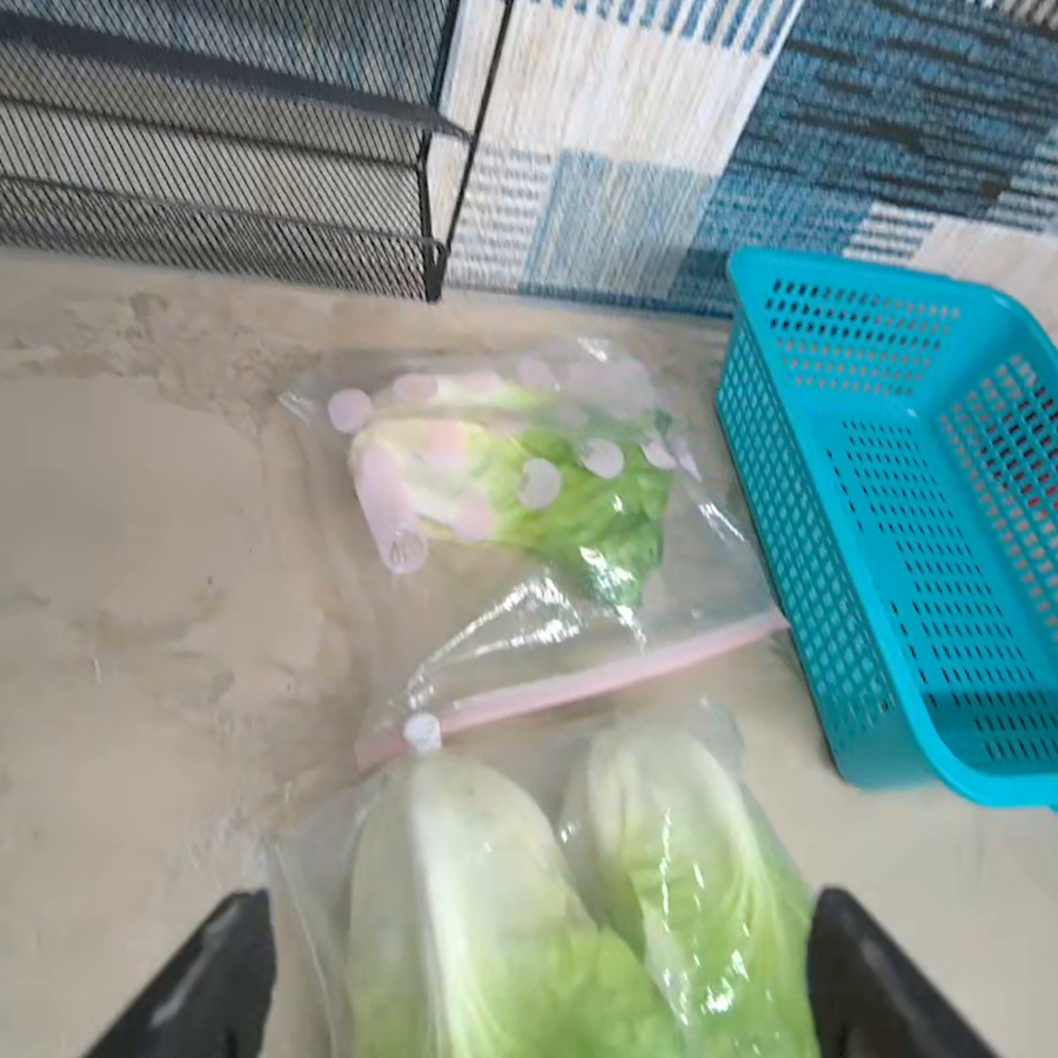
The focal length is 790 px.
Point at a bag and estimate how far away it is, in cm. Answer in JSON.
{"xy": [549, 571], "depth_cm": 40.7}
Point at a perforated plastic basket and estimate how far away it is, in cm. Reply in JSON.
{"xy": [1028, 650], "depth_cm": 54.0}
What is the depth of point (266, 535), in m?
0.426
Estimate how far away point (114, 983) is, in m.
0.301
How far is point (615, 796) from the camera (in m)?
0.325
